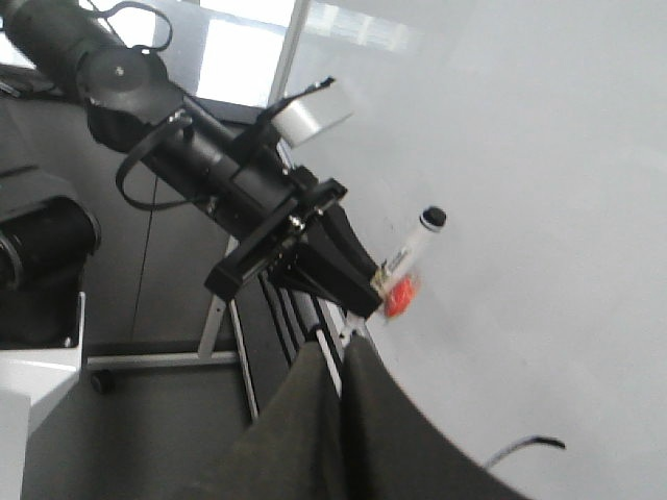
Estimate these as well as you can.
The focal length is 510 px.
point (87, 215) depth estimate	49.4 cm
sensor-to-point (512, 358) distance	38.6 cm
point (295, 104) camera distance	29.1 cm
